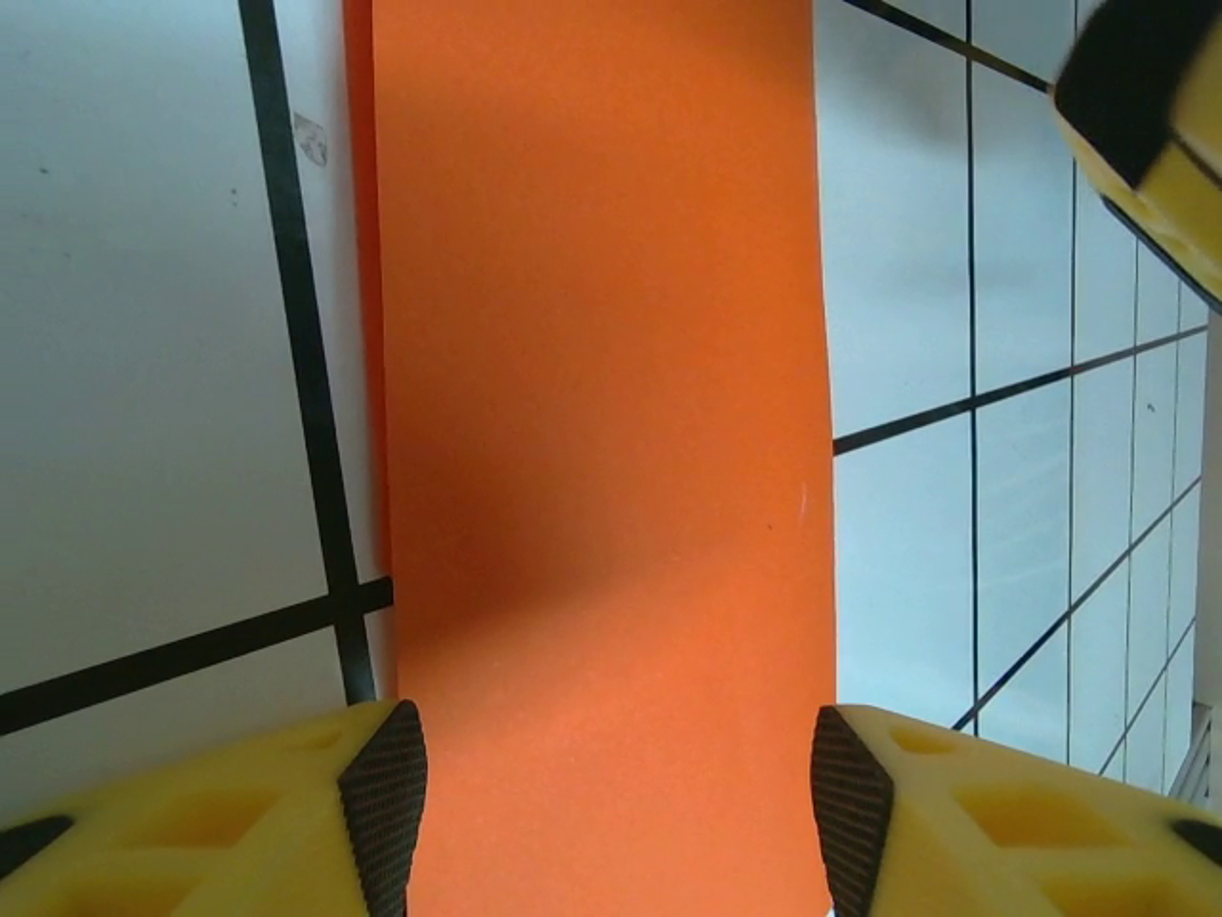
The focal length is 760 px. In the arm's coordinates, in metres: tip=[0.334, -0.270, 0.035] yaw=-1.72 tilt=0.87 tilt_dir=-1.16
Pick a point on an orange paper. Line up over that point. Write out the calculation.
Orange paper: at (600, 438)
Spot straight below the gripper: (502, 691)
Offset right in the image ≈ 0.018 m
Offset up in the image ≈ 0.036 m
Image right, in the arm's axes = (cos(yaw), sin(yaw)) = (cos(-1.72), sin(-1.72)) = (-0.149, -0.989)
Image up, in the arm's axes = (-sin(yaw), cos(yaw)) = (0.989, -0.149)
Move = offset right × image right + offset up × image up = 0.018 × (-0.149, -0.989) + 0.036 × (0.989, -0.149) = (0.033, -0.023) m
New position = tip + move = (0.334, -0.270) + (0.033, -0.023) = (0.367, -0.293) m
Length of the move = √(0.033² + (-0.023)²) = 0.040 m
Lined up to begin with (within 0.02 m)? 0.040 ≥ 0.02, so no
